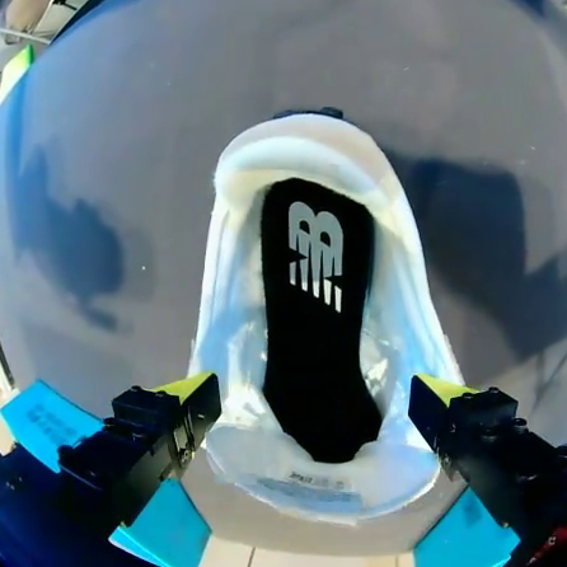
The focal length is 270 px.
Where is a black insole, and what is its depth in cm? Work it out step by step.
Position in the image: (315, 333)
Edges: (267, 322), (362, 319)
Apparent size = √((362 − 267)² + (322 − 319)²) = 95 px
Real size ≈ 5.5 cm
Depth = focal length × real size / apparent size = 270 × 5.5 / 95 = 15.6 cm
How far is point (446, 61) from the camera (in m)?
0.139
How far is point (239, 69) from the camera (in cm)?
15.6
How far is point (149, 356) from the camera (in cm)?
22.1
